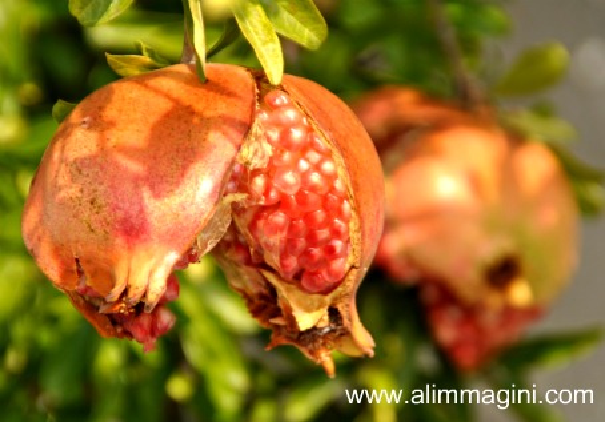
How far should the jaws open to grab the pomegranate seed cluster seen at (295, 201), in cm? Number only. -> 3.4
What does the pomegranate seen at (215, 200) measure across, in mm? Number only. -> 102
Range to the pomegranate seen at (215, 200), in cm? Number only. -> 53.8
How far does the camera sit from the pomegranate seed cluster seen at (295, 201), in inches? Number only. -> 23.0
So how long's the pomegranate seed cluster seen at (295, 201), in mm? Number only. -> 63
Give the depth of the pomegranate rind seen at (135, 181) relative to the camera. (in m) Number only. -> 0.531
